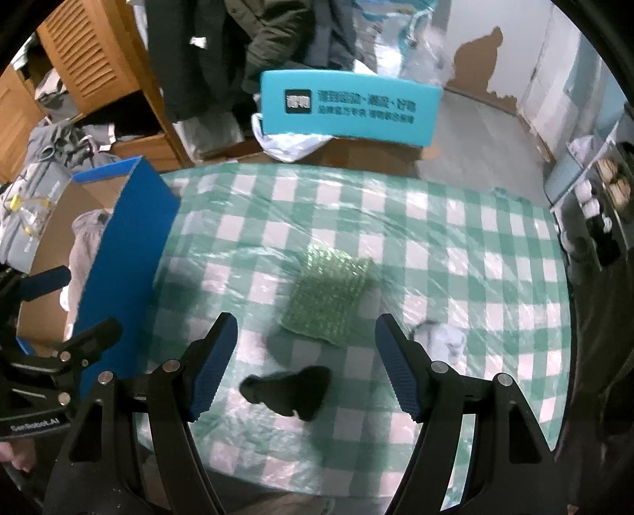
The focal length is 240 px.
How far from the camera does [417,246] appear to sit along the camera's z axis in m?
0.283

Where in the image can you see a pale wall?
(515,52)

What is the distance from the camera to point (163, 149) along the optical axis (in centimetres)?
71.8

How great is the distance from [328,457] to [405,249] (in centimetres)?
25.3

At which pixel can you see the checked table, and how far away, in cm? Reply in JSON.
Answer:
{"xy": [476, 246], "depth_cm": 27.1}

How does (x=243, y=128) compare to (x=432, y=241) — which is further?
(x=243, y=128)

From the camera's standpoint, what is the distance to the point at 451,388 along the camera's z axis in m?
0.061

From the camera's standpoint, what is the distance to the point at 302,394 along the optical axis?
194mm

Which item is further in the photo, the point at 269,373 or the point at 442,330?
the point at 269,373

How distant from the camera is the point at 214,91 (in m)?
0.435

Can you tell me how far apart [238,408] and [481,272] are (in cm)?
33.4

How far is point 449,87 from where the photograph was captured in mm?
1060

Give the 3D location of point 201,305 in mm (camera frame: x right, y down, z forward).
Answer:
(-122, 57, 259)

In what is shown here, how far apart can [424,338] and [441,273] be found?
0.101 meters

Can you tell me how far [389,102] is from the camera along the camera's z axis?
365 mm

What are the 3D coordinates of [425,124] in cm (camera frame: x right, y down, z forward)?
(22.9, -25.6, 38.3)

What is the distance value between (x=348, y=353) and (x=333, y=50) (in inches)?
19.70

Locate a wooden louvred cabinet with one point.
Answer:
(83, 52)

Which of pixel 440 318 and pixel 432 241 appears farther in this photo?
pixel 432 241

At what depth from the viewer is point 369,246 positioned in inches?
11.37
